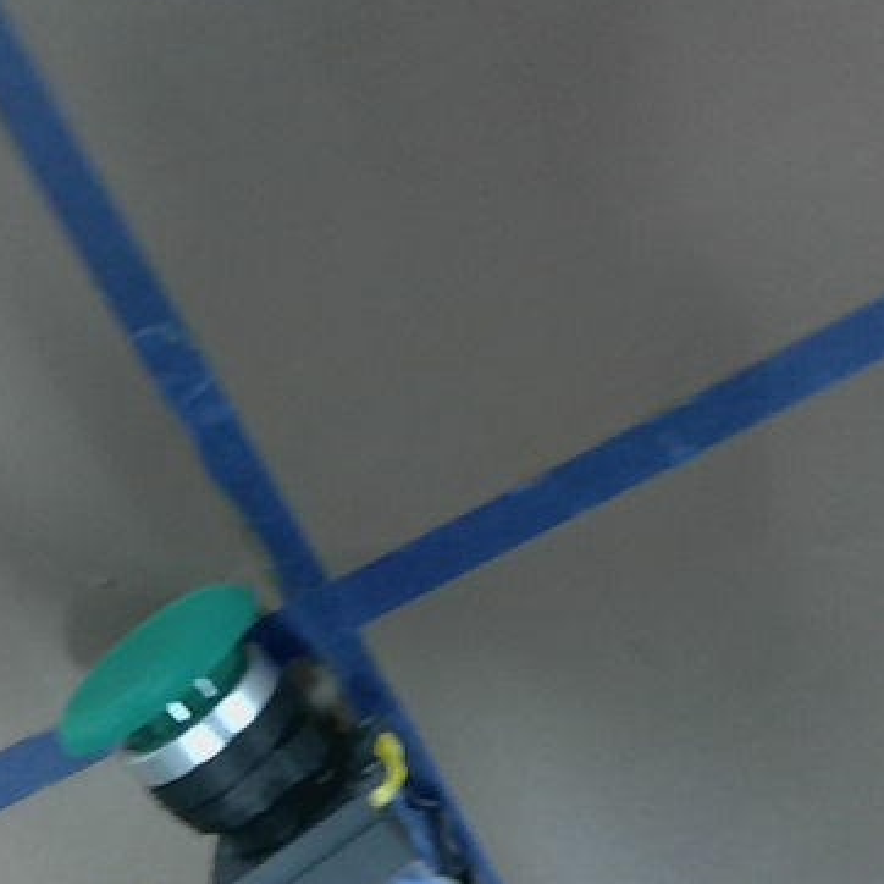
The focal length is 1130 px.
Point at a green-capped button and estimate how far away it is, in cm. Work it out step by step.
Location: (181, 660)
Opposite edges: (70, 751), (255, 603)
Span in pixels = √((255 − 70)² + (751 − 603)²) = 237 px
Physical span ≈ 3.6 cm
Distance = focal length × physical span ÷ span in pixels = 1130 × 3.6 ÷ 237 = 17.2 cm
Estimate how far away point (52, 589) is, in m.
0.20
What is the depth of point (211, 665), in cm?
17.3
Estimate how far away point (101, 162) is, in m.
0.19
